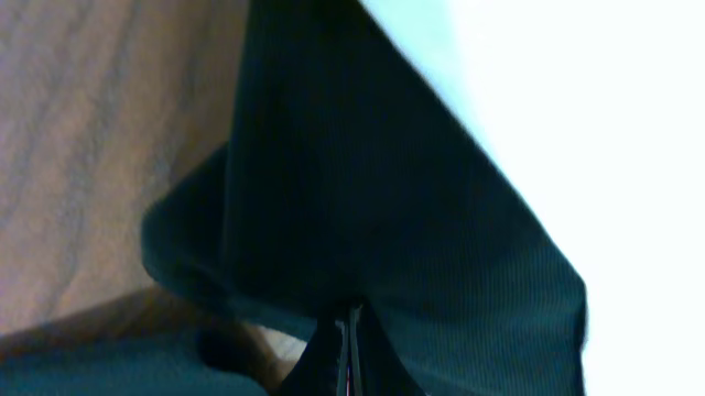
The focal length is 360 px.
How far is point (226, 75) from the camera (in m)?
0.088
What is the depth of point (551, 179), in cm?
8.2
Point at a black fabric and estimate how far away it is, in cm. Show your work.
Position in the image: (354, 202)
Edges: (232, 130), (584, 303)
Size in pixels = sqrt((584 - 232)^2 + (303 - 130)^2) = 392 px
Real size ≈ 9.8 cm
Distance from the camera = focal length * real size / size in pixels = 360 * 9.8 / 392 = 9.0 cm
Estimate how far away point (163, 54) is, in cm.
8.9
